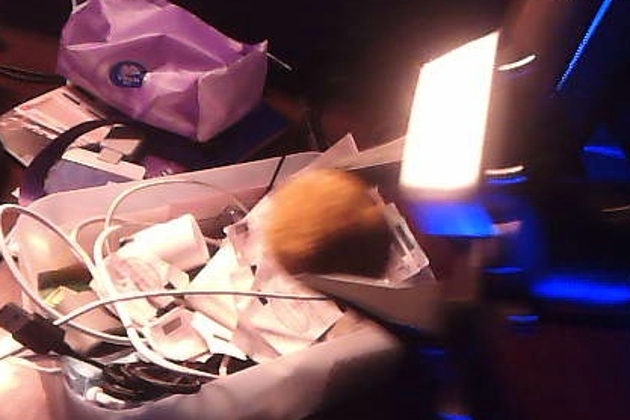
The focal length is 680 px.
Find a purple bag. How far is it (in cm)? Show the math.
Position in the image: (133, 49)
Opposite edges: (134, 119), (188, 10)
Span in the image = √((188 - 134)² + (119 - 10)²) = 122 px
True span ≈ 9.5 cm
Distance from the camera = focal length · true span / span in the image = 680 · 9.5 / 122 = 53.0 cm
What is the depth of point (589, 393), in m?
0.507
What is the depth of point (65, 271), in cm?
41.3
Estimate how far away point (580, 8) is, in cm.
58.4
